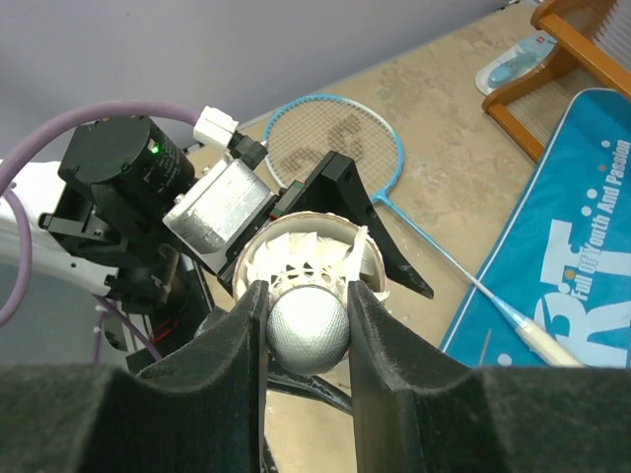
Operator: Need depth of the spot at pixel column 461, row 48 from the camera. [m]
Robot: It's about 0.738 meters away.
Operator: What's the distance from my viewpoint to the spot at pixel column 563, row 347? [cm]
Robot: I'd estimate 49.4 centimeters.
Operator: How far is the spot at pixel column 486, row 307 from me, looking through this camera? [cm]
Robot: Looks like 53.3 centimeters.
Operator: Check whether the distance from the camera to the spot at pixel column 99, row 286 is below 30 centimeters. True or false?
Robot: False
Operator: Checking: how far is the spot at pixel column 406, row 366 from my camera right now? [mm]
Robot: I'd estimate 75 millimeters.
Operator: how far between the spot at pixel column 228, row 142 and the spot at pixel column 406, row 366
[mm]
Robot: ~166 millimeters
